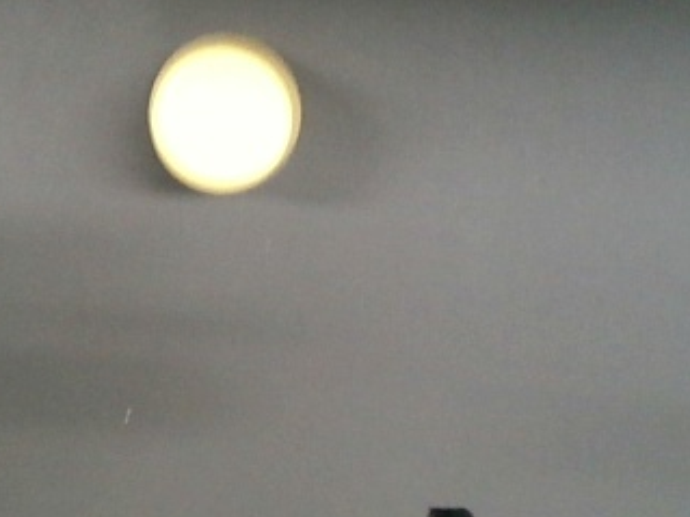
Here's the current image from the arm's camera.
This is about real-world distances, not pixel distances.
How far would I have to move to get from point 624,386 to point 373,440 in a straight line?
13.9 cm
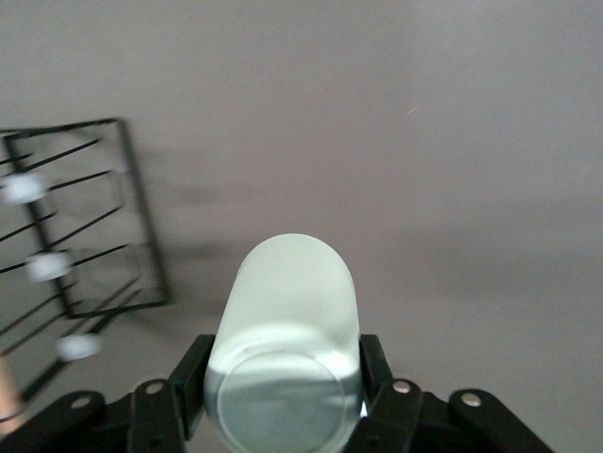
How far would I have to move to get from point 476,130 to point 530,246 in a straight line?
16.1 cm
